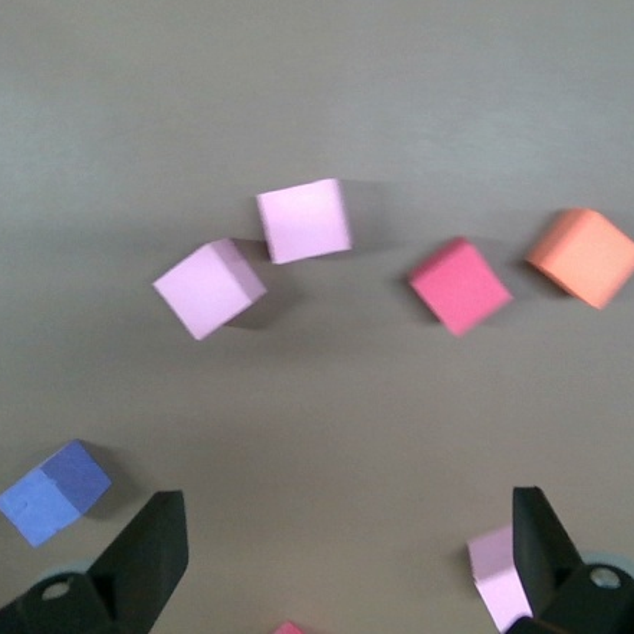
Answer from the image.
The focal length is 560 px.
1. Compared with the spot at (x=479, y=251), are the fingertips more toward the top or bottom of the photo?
bottom
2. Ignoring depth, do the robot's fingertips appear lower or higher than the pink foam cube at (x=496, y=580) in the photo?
higher
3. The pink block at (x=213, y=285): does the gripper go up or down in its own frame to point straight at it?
up
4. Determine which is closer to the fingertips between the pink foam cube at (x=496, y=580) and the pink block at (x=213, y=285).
pink block
